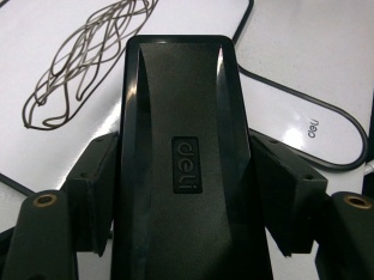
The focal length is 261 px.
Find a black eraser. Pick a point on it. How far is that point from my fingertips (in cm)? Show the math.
Where the fingertips would meet: at (183, 153), depth ≈ 11.4 cm
Black eraser: at (179, 166), depth ≈ 8.1 cm
Forward = object depth − fingertip depth = 8.1 − 11.4 = -3.3 cm
Right of the fingertips ≈ -0.4 cm
Down from the fingertips ≈ 0.2 cm
Total distance = √(forward² + right² + down²) = √((-3.3)² + (-0.4)² + 0.2²) = 3.3 cm
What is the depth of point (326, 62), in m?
0.177
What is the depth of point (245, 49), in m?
0.179
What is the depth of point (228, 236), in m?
0.073
